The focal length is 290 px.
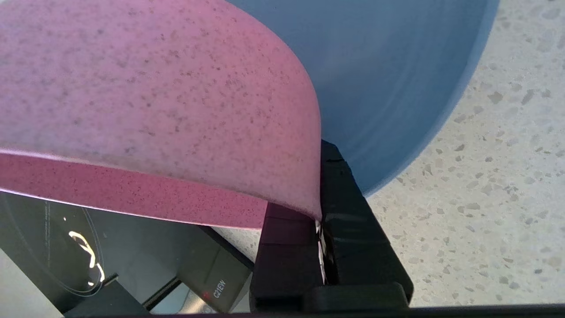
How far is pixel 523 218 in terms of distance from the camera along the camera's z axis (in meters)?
0.13

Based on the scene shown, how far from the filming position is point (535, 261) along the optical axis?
13.2 cm

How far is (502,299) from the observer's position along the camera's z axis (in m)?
0.14

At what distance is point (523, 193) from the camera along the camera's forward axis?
0.13 metres

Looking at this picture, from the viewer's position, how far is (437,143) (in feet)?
0.44

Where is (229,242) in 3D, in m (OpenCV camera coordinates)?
(-0.039, 0.063, 0.223)

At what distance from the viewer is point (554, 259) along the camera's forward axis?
12.8cm

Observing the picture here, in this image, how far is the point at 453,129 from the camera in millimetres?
130

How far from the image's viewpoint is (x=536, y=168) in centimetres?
12.0
